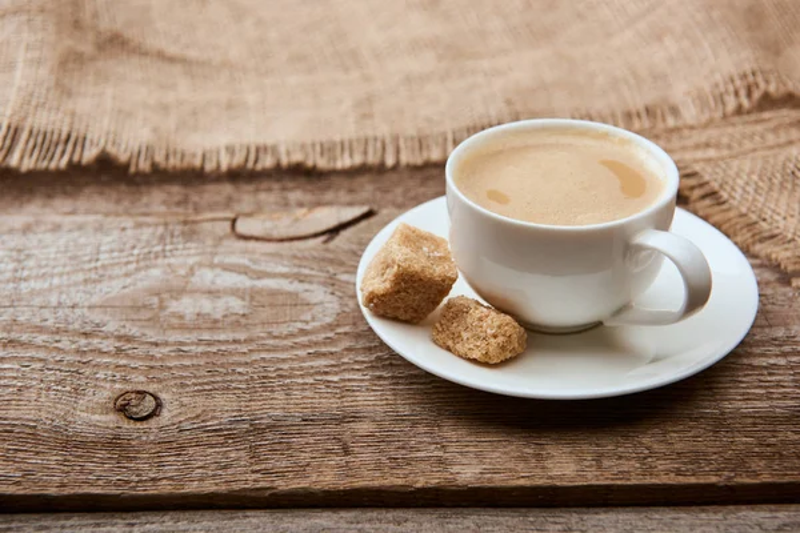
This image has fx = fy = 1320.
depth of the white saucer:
19.0 inches
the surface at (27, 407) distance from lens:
18.9 inches
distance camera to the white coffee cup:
18.3 inches
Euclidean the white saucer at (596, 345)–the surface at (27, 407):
8.2 inches
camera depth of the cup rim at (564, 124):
20.8 inches
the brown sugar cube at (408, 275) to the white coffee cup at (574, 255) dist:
2.4 inches
